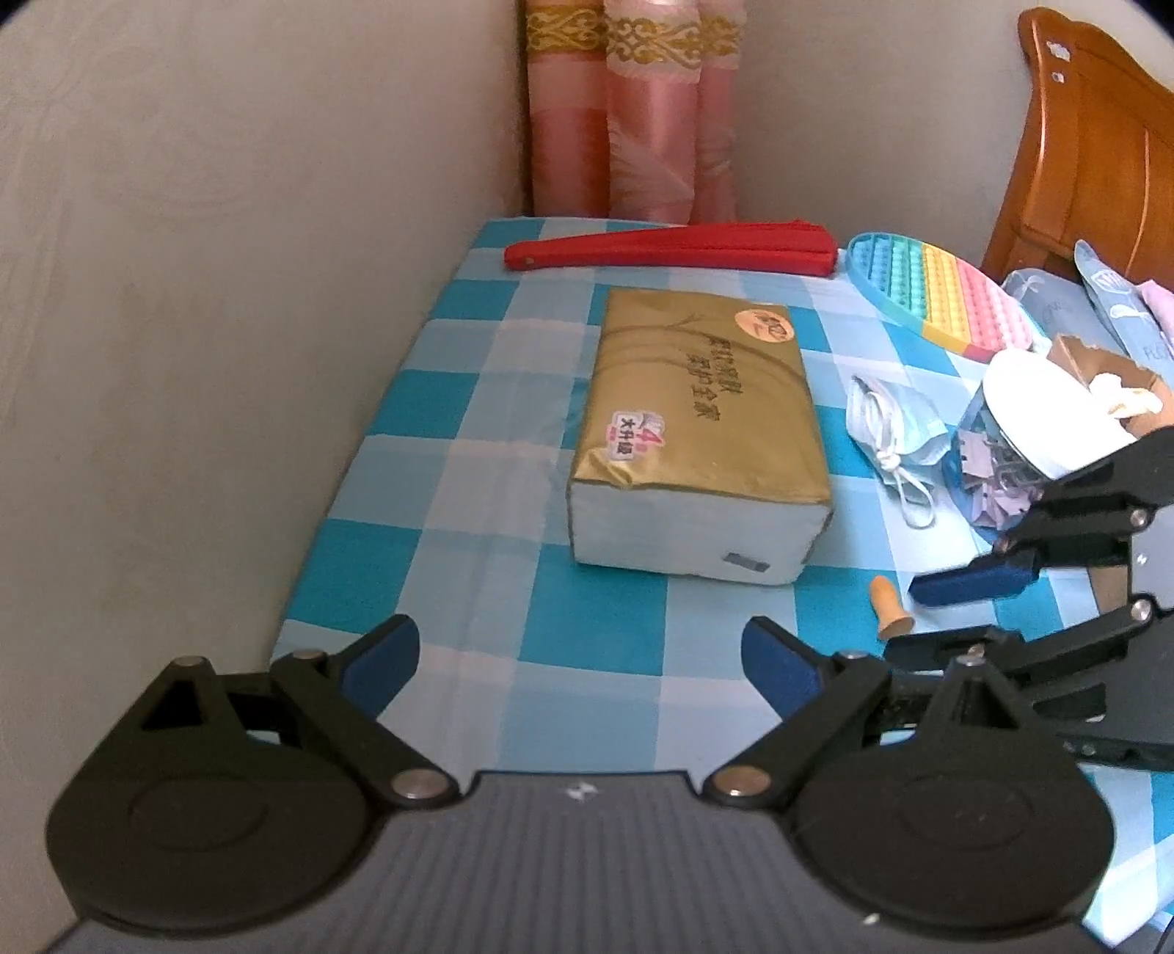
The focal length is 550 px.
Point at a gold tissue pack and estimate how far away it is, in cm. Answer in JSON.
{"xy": [690, 434], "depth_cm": 19.9}
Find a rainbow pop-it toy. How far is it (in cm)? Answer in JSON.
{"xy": [946, 293], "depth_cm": 39.7}
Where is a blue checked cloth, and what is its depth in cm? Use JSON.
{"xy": [469, 410], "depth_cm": 29.9}
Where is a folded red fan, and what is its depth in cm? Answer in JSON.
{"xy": [668, 249], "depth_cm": 39.9}
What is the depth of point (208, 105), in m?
0.118
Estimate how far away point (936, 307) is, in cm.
37.6
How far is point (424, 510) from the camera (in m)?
0.256
